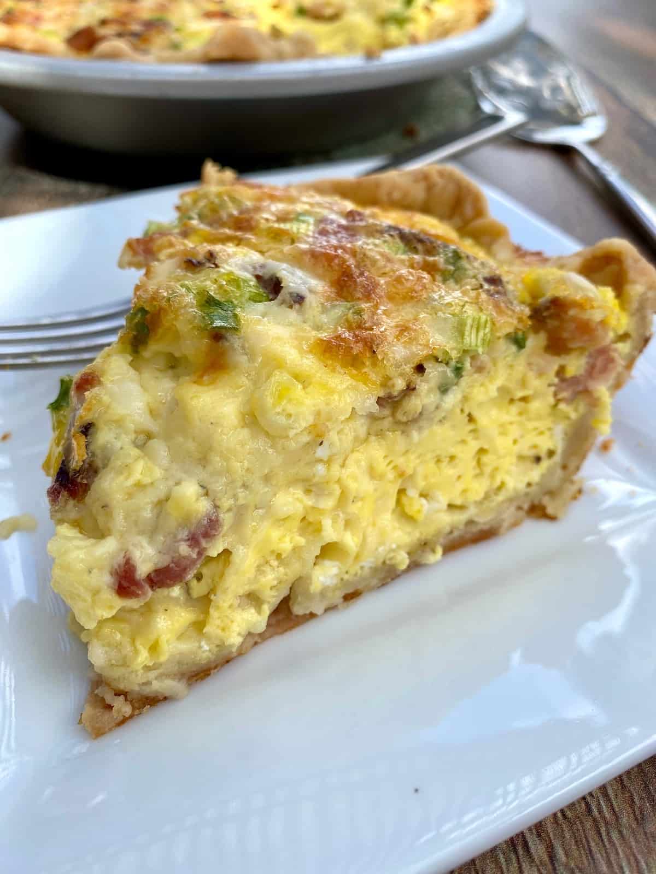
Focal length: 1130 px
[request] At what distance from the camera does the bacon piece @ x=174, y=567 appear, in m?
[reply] 0.155 m.
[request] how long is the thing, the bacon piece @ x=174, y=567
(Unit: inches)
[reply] 0.7 in.
